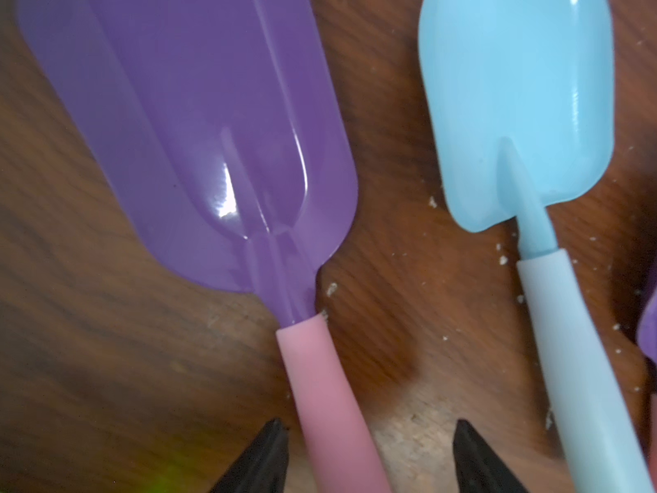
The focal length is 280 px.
**Question:** In this photo, which edge of the outermost purple shovel seen at (210,140) faces toward the light-blue shovel seen at (518,107): right or left?
**Answer:** Right

**Question:** From the camera's view, would pushing the outermost purple shovel seen at (210,140) on its left side make it slide toward the light-blue shovel seen at (518,107)?
**Answer:** Yes

